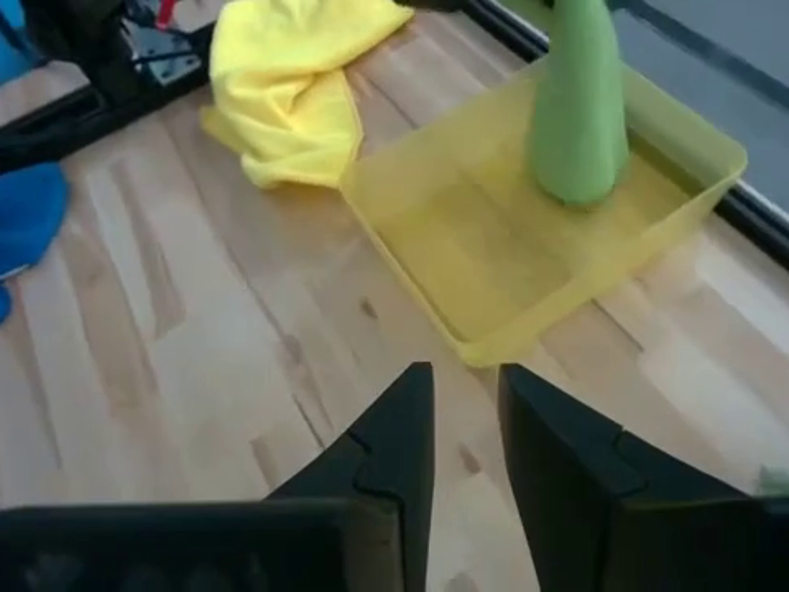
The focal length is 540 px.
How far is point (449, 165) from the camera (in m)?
0.494
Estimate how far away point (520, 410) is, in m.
0.091
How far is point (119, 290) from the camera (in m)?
0.480
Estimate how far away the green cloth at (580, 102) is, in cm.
39.1
